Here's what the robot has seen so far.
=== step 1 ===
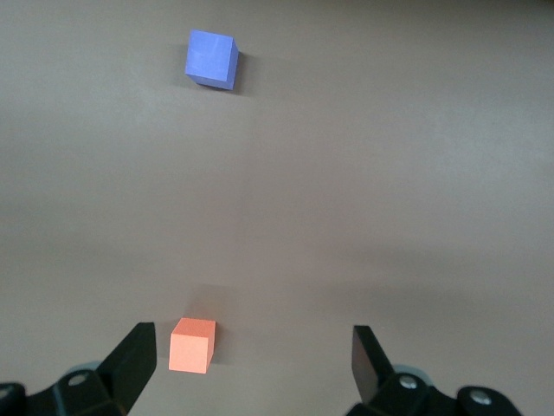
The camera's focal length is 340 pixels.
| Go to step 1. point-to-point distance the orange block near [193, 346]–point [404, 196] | 0.419 m |
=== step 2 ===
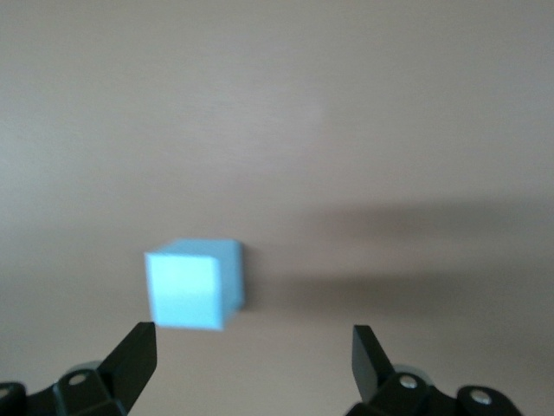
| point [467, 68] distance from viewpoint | 0.271 m |
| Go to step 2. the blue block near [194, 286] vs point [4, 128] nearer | the blue block near [194, 286] |
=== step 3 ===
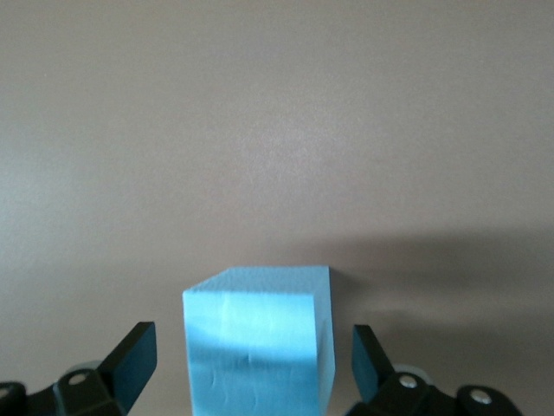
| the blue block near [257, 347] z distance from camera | 0.129 m |
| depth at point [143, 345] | 0.136 m |
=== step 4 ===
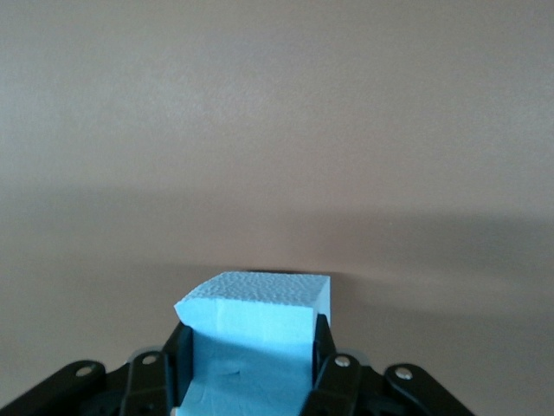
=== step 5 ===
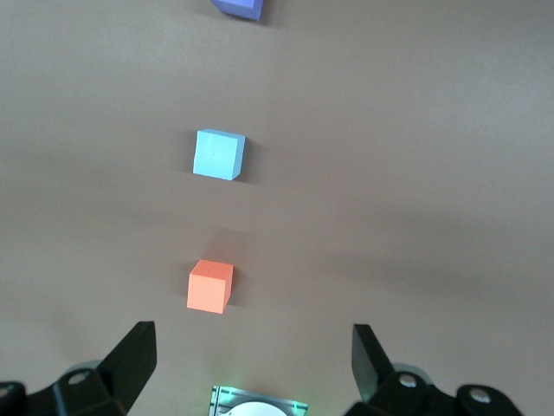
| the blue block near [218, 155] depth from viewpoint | 0.477 m |
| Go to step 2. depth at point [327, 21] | 0.283 m |
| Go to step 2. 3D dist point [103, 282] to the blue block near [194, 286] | 0.156 m |
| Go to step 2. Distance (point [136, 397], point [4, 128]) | 0.351 m |
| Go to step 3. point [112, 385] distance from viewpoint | 0.113 m |
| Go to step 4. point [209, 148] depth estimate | 0.200 m |
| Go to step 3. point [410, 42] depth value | 0.179 m |
